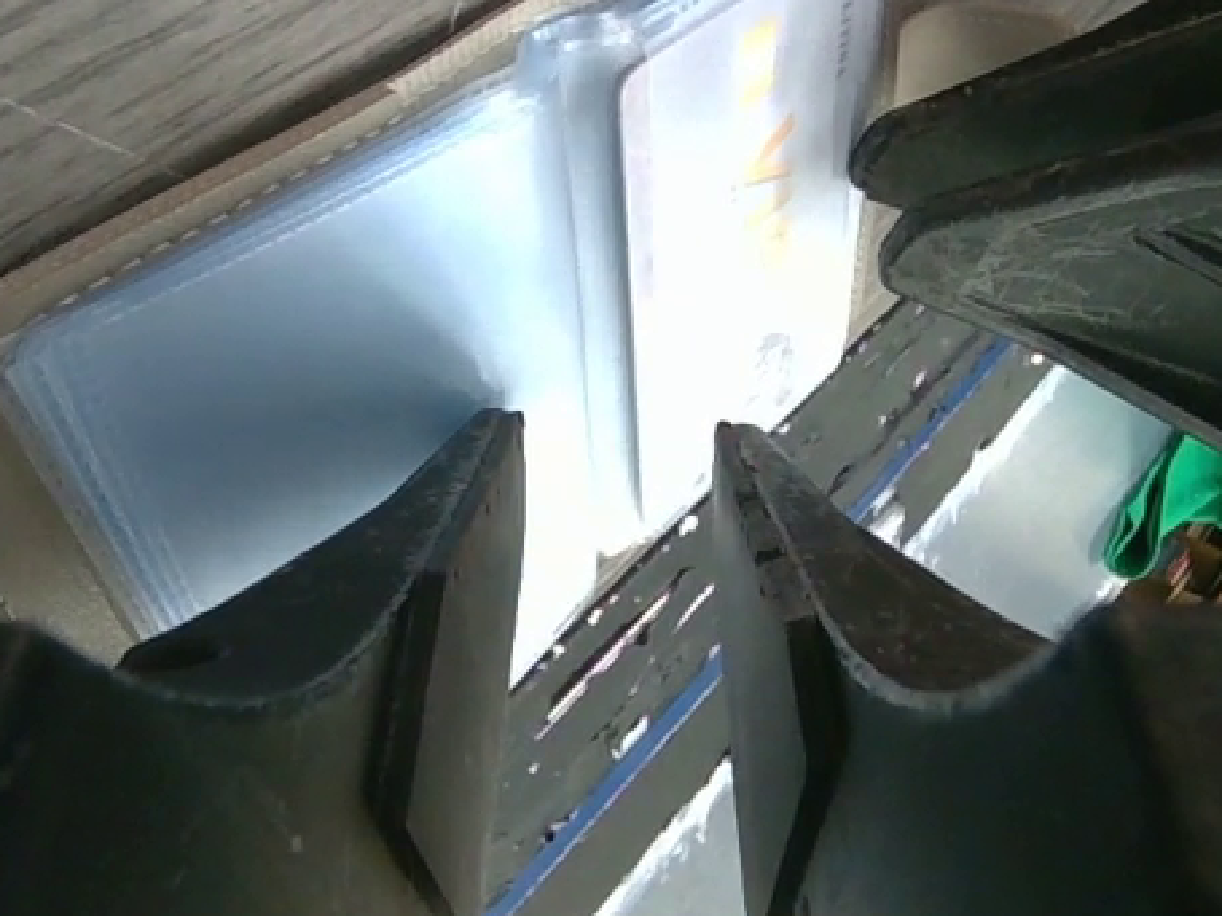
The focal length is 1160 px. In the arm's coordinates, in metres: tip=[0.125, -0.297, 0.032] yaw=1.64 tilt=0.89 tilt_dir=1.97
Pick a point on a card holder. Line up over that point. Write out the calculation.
Card holder: pixel (299, 291)
Going straight down, the gripper lands at: (526, 386)
Offset right in the picture ~ -0.029 m
Offset up in the picture ~ 0.030 m
Picture right, in the arm's axes = (cos(yaw), sin(yaw)) = (cos(1.64), sin(1.64)) = (-0.069, 0.998)
Picture up, in the arm's axes = (-sin(yaw), cos(yaw)) = (-0.998, -0.069)
Move = offset right * picture right + offset up * picture up = -0.029 * (-0.069, 0.998) + 0.030 * (-0.998, -0.069) = (-0.028, -0.031) m
Goal = tip + move = (0.125, -0.297) + (-0.028, -0.031) = (0.097, -0.328) m
Length of the move = sqrt((-0.028)**2 + (-0.031)**2) = 0.042 m
Lined up before the move (within 0.02 m)? 0.042 >= 0.02, so no
